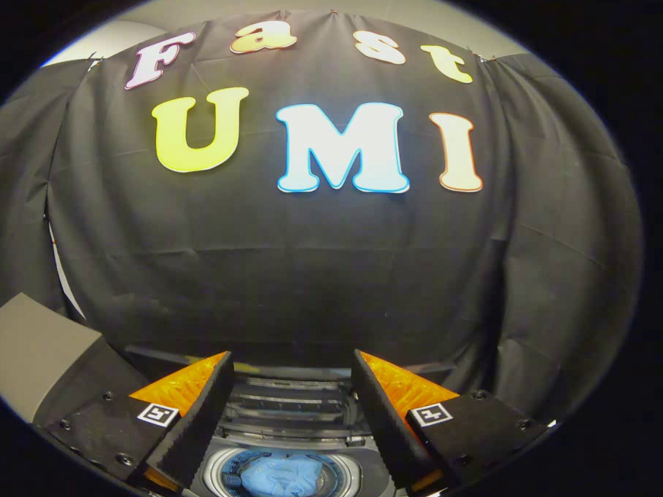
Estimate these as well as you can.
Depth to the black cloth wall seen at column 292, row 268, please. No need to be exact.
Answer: Maybe 27 in.
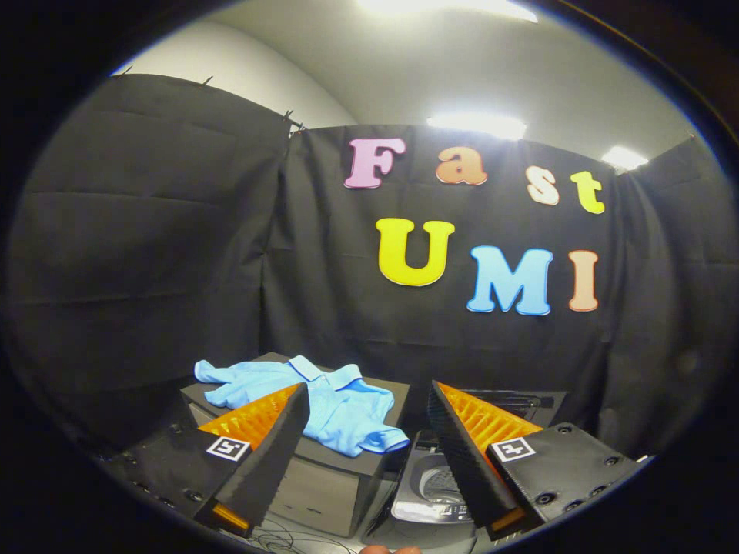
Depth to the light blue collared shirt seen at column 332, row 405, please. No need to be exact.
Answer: Maybe 13 in.
